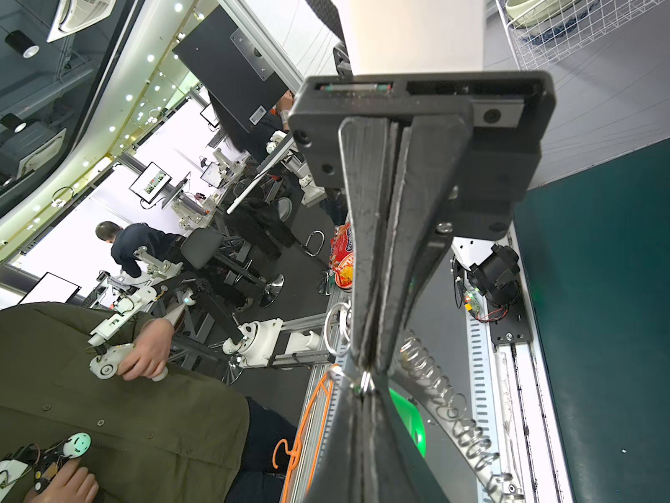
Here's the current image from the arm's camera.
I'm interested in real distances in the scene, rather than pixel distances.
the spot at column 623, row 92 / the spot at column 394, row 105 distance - 29.1 inches
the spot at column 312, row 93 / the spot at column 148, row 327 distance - 38.3 inches
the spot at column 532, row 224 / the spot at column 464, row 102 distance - 26.7 inches
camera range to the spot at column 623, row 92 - 20.1 inches
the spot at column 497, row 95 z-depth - 3.8 inches
